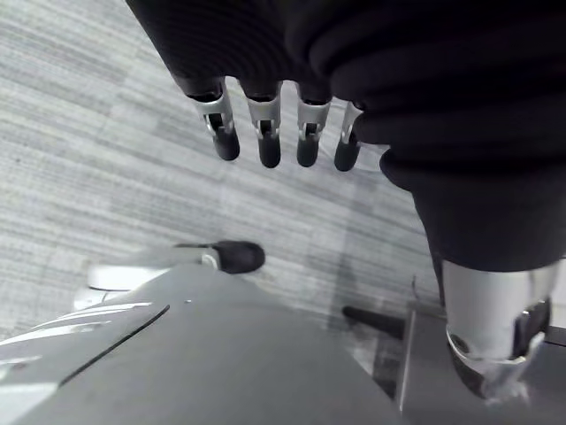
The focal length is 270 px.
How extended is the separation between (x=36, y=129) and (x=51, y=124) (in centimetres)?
2.6

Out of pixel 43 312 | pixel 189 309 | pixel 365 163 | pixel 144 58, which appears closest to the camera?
pixel 189 309

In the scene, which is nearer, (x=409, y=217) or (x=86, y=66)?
(x=86, y=66)

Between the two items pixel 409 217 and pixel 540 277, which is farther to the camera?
pixel 409 217

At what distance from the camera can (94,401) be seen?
8.0cm

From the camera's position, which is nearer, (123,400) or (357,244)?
(123,400)

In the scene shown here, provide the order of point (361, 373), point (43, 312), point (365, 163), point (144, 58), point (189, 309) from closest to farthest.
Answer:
1. point (361, 373)
2. point (189, 309)
3. point (43, 312)
4. point (144, 58)
5. point (365, 163)

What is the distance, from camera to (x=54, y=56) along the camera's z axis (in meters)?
0.52

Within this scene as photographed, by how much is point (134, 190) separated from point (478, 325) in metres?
0.60

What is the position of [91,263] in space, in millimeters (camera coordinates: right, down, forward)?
(-372, 80, 502)

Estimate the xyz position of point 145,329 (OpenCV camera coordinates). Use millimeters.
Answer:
(-71, 53, 131)

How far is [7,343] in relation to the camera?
0.444 feet

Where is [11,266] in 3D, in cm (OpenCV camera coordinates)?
(-48.2, 7.9, 45.8)

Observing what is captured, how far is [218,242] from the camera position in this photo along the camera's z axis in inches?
23.07

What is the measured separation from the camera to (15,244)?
464mm

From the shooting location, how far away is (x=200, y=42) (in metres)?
0.07

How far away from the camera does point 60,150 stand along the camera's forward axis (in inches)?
19.98

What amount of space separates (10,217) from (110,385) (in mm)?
581

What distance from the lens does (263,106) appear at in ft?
0.43

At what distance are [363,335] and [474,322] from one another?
2.130 ft

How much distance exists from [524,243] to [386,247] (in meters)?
0.71

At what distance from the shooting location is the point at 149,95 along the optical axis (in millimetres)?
580

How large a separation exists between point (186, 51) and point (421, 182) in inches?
2.81
